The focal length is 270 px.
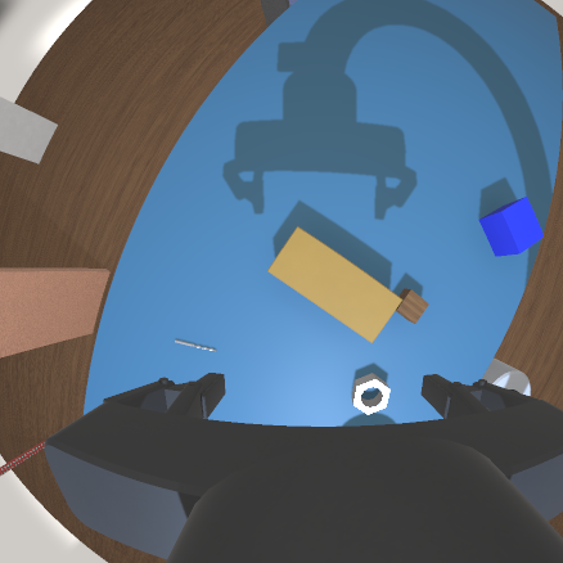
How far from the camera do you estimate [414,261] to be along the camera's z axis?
0.907ft

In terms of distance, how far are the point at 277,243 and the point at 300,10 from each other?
0.41 m

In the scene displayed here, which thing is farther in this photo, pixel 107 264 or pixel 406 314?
pixel 107 264

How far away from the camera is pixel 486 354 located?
0.26m

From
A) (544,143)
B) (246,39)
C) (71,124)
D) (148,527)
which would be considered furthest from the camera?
(71,124)

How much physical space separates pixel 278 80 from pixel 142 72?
1.97m

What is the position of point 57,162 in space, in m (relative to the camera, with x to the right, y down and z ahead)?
(-1.801, -0.988, 1.525)

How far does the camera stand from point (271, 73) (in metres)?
0.30

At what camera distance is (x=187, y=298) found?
31.6 cm

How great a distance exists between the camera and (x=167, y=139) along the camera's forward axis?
1.35 metres

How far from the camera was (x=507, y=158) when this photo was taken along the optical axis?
0.828ft

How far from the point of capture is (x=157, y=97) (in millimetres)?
1375

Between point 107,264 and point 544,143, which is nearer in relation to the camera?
point 544,143

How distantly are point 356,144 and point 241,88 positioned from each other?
0.18m

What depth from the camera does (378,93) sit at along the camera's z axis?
279 millimetres

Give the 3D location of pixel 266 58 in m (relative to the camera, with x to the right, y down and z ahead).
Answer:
(-0.027, -0.322, 0.301)

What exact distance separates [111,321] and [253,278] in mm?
225
